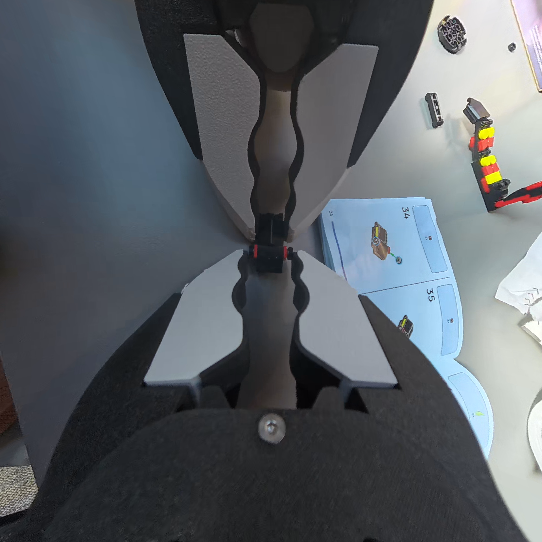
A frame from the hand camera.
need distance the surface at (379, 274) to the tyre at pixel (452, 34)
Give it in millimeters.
244 mm
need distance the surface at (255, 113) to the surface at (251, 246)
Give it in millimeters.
67 mm
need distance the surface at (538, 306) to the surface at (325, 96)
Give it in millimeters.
274 mm
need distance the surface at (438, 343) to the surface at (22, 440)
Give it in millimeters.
378 mm
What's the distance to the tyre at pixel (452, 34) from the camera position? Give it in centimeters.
21 cm
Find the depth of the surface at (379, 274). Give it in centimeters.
16 cm
